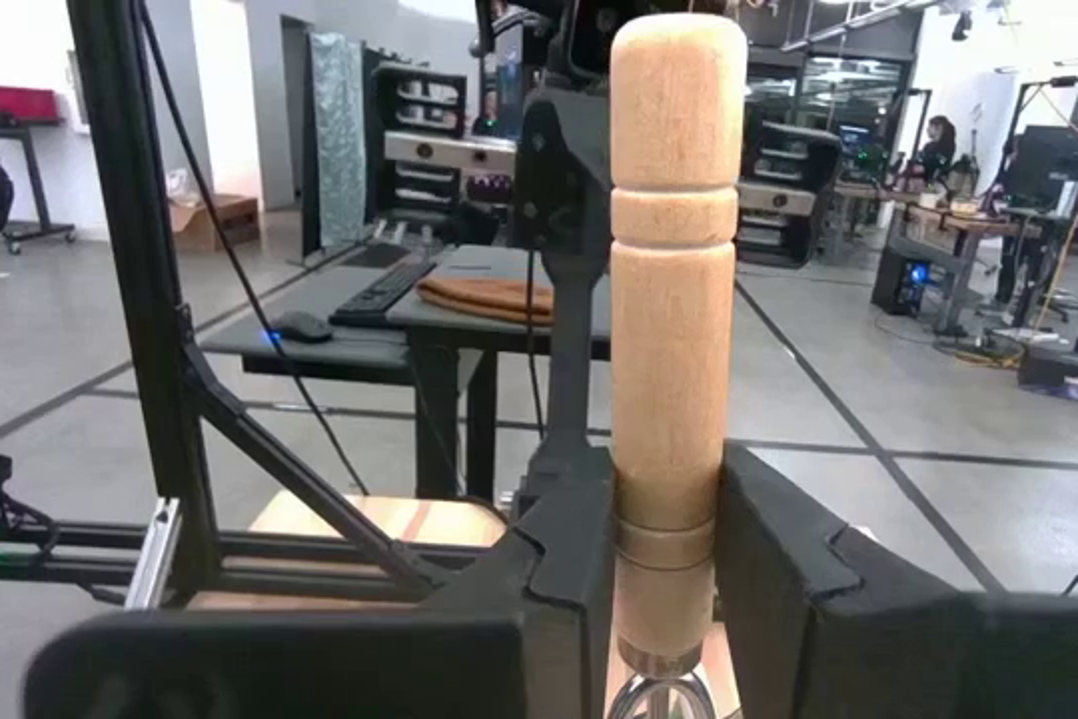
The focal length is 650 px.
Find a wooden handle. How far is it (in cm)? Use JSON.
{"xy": [679, 52], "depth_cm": 7.5}
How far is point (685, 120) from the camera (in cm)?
7.7
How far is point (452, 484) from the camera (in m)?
1.203
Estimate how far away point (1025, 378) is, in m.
4.043
